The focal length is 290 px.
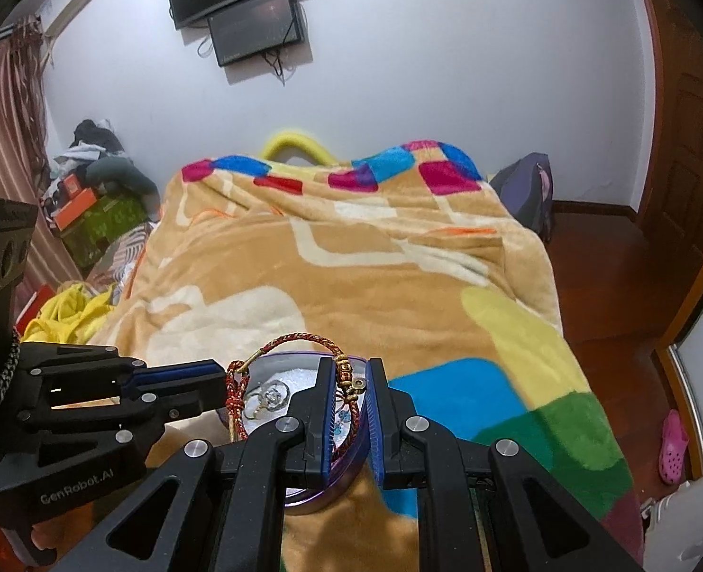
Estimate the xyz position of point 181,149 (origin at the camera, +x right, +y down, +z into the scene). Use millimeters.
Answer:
(-910, -749, 1265)

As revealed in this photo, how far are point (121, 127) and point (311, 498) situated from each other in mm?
1970

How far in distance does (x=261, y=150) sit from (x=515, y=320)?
4.619 feet

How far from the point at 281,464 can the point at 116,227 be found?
5.902 ft

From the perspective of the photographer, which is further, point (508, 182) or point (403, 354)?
point (508, 182)

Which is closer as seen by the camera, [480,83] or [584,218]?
[480,83]

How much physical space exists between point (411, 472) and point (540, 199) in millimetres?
1313

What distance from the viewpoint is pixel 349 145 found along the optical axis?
4.129ft

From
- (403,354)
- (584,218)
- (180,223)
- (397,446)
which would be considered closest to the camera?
(397,446)

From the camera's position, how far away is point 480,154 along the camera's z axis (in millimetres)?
1214

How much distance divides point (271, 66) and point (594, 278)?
1.705 meters

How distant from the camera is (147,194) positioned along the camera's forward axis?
1.426m

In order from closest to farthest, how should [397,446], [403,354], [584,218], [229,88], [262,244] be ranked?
[397,446], [403,354], [262,244], [229,88], [584,218]

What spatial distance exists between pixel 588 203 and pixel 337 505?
1.931m

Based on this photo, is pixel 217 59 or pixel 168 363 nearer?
pixel 168 363

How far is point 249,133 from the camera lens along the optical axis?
4.026 ft

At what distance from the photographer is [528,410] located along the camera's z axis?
0.495 feet

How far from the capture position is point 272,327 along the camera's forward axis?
24.7cm

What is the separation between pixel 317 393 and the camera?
95 mm

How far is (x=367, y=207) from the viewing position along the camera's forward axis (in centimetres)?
55.4

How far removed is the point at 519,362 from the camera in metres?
0.181

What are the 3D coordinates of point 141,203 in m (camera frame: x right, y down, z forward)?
(-1.321, -0.534, 1.454)

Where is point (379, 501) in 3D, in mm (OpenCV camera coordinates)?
(16, 115, 125)
